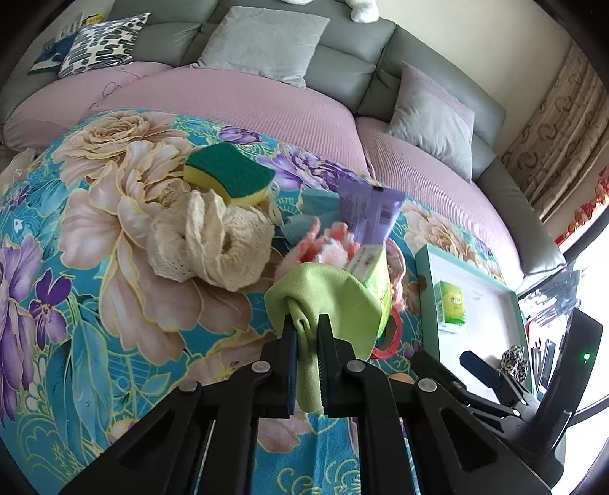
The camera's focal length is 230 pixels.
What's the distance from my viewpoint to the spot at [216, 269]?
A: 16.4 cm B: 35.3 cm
A
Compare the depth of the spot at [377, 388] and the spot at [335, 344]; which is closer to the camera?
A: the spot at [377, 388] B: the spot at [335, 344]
A
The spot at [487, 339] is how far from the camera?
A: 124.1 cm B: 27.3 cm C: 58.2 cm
B
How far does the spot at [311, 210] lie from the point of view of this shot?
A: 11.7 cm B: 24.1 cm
B
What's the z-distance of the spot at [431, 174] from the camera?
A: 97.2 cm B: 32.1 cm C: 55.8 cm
C
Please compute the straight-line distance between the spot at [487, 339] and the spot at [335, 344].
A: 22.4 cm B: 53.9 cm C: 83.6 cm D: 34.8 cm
D
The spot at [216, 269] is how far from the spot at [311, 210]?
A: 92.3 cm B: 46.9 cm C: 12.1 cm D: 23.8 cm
C
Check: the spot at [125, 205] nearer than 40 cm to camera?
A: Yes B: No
A
